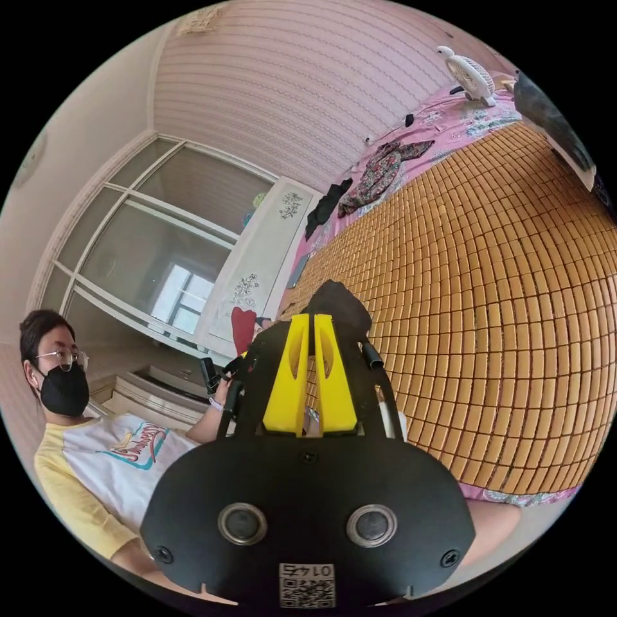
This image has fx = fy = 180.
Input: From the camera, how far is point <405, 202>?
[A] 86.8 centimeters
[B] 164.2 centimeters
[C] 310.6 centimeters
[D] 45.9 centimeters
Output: [D]
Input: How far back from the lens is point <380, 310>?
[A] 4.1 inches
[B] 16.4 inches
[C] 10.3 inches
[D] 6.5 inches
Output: [B]
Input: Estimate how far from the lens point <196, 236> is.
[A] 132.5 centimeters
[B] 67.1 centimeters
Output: [A]
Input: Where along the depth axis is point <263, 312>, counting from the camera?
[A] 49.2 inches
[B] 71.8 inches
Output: [A]
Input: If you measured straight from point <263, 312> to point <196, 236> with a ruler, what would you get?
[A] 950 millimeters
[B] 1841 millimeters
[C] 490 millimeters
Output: [A]
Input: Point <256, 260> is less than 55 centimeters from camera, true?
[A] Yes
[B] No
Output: [B]
